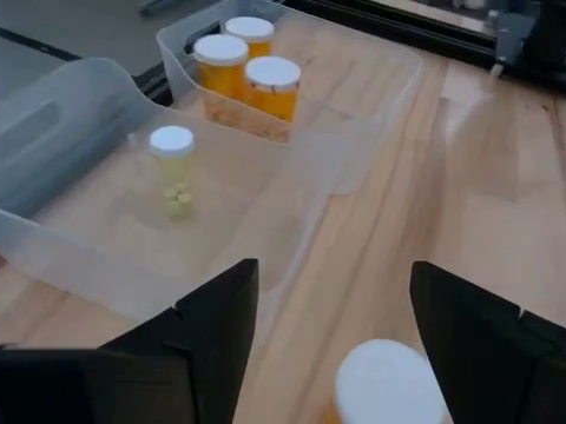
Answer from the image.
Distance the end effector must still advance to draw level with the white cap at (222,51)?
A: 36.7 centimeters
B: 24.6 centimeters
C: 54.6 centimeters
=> B
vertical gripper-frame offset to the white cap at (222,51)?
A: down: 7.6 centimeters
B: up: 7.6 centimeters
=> B
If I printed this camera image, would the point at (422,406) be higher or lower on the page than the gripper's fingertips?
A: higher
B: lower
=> B
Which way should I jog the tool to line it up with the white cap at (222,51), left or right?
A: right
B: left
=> B
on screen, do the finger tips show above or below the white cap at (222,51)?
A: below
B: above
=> A
